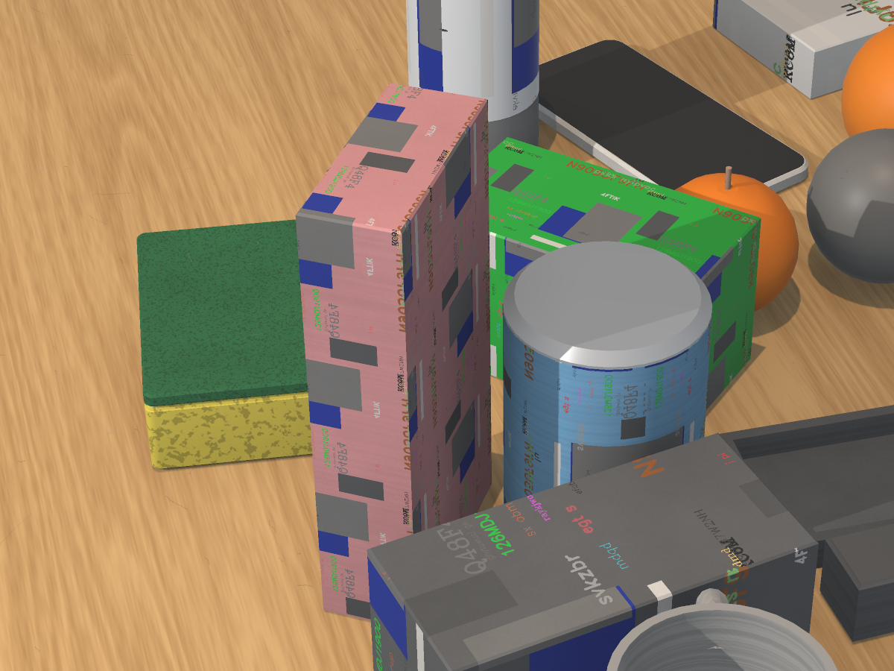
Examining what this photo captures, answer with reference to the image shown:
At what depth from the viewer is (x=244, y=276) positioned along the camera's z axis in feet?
3.096

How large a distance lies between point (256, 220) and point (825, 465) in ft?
0.977

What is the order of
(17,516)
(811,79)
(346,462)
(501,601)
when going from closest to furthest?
(501,601) → (346,462) → (17,516) → (811,79)

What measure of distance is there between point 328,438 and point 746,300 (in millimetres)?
220

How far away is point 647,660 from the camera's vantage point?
0.694m

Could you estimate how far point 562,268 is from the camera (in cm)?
82.0

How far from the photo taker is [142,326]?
91.8 cm

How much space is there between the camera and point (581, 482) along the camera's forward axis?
782 millimetres

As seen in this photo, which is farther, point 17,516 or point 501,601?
point 17,516

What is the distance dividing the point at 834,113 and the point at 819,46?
3.3 cm

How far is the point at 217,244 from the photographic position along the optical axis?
3.158ft

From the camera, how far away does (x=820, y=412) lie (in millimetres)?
927

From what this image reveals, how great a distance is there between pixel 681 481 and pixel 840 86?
402 millimetres

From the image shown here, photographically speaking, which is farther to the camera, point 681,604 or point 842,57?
point 842,57

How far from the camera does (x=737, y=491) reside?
776mm

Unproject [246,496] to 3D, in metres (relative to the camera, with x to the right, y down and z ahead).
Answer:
(-0.078, 0.063, 0.892)

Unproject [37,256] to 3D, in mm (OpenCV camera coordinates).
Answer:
(-184, -36, 1026)
